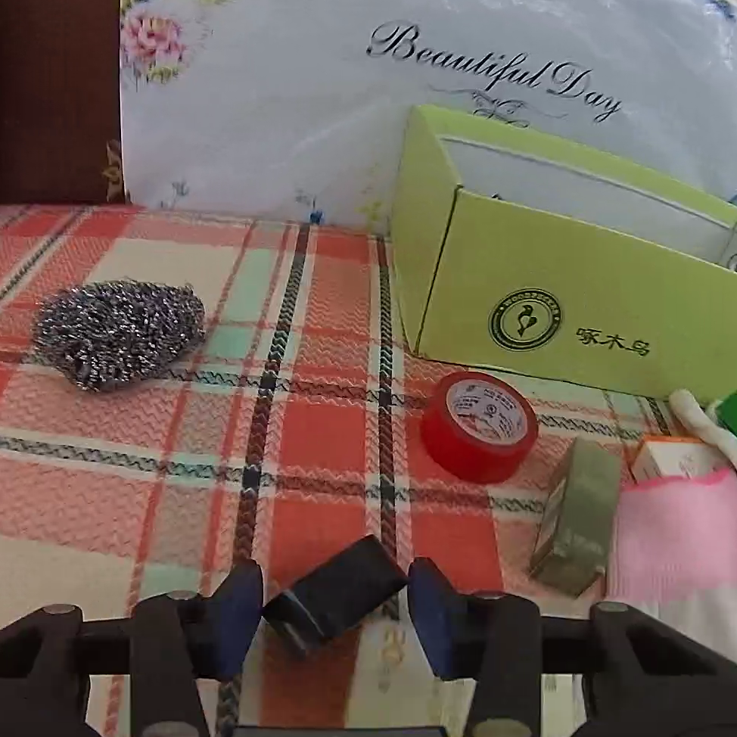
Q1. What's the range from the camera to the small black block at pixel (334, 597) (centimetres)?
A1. around 14.6 centimetres

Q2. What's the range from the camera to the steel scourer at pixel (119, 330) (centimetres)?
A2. around 19.6 centimetres

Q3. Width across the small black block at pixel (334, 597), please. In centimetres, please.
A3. around 2.0 centimetres

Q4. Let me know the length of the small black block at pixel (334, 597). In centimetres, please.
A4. around 3.8 centimetres

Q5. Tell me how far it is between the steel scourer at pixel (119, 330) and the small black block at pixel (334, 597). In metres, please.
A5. around 0.125 metres

